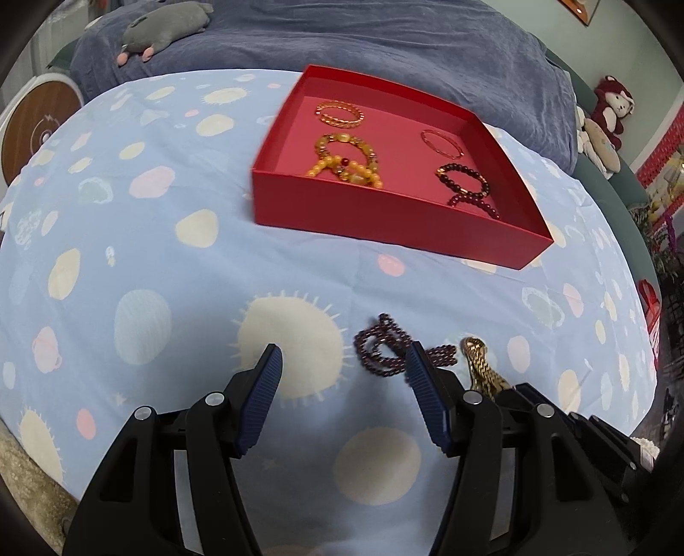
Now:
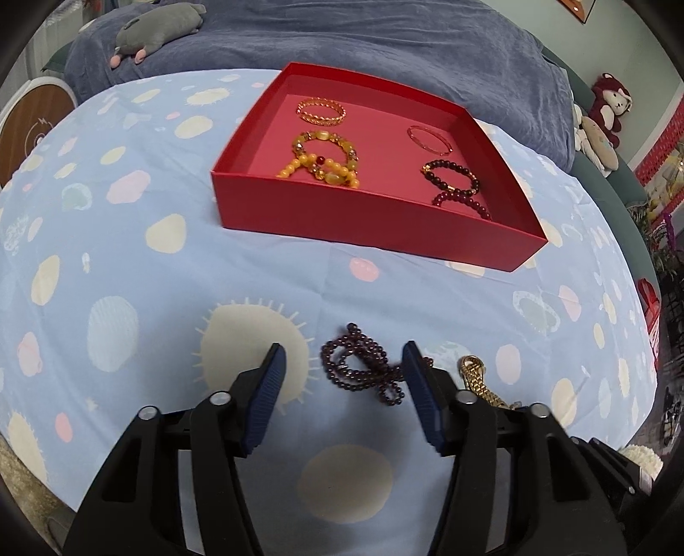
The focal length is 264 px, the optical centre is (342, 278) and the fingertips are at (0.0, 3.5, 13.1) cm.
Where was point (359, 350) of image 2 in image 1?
[389, 339]
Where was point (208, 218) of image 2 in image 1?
[240, 214]
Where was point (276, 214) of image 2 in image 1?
[309, 211]
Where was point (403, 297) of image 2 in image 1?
[426, 290]
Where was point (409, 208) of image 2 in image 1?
[427, 208]
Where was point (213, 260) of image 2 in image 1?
[247, 255]
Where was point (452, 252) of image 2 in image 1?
[467, 250]
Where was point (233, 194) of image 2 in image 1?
[268, 191]
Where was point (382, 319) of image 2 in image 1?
[408, 310]
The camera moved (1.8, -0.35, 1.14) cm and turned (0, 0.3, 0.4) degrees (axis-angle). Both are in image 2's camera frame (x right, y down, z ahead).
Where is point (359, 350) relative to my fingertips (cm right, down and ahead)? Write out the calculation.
In image 1: (389, 339)
Lens distortion: small
Corrected for the turn = (389, 339) rotated by (0, -0.3, -0.4) degrees = (388, 339)
Disparity in x = 388 − 359 = 29 px
Pixels from centre = 388 − 342 = 46 px
Depth = (focal length × move right − pixels from centre × move ahead) / disparity = (264 × 1.8 − 46 × 1.14) / 29 = (475.2 − 52.44) / 29 = 422.76 / 29 = 14.6 cm
Right of the camera = (x − centre x) × depth / focal length = (359 − 342) × 14.6 / 264 = 0.9 cm
Down from the camera = (y − centre y) × depth / focal length = (350 − 278) × 14.6 / 264 = 4.0 cm
From the fingertips = (right, down, depth) − fingertips = (0.9, 4.0, 14.6) − (0.0, 3.5, 13.1) = (0.9, 0.5, 1.5) cm
Would closing now pinch that exact spot? maybe
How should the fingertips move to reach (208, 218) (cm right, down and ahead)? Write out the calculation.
In image 1: (240, 214)
Lens distortion: too large to triangulate
Depth by eye ≈ 16.3 cm
Right of the camera ≈ -9.3 cm
Down from the camera ≈ -4.1 cm
From the fingertips = (right, down, depth) − fingertips = (-9.3, -4.1, 16.3) − (0.0, 3.5, 13.1) = (-9.3, -7.6, 3.2) cm
Would closing now pinch that exact spot? no
